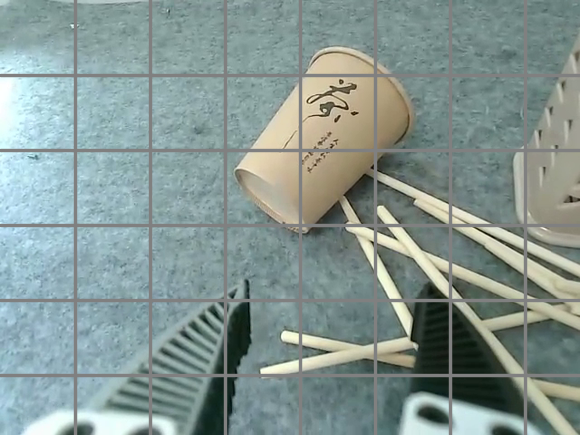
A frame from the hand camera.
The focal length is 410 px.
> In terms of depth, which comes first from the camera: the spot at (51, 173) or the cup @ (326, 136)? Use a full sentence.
The spot at (51, 173) and the cup @ (326, 136) differ in depth, and the closer of them is the cup @ (326, 136).
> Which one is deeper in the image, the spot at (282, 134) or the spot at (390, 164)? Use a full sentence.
Depth comparison of the spot at (390, 164) and the spot at (282, 134): the farther is the spot at (390, 164).
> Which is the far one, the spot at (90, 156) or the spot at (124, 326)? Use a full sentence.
Comparing how far the spot at (90, 156) and the spot at (124, 326) are from the camera, the farther is the spot at (90, 156).
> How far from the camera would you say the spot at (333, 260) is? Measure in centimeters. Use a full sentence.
The spot at (333, 260) sits 21.6 cm from the camera.
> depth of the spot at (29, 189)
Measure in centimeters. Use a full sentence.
In this image, the depth of the spot at (29, 189) is roughly 27.6 cm.
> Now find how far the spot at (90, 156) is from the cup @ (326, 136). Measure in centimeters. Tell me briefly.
Straight-line distance, the cup @ (326, 136) to the spot at (90, 156): 18.3 cm.
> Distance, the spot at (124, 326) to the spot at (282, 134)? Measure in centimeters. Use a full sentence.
The estimated distance from the spot at (282, 134) to the spot at (124, 326) is 13.1 cm.
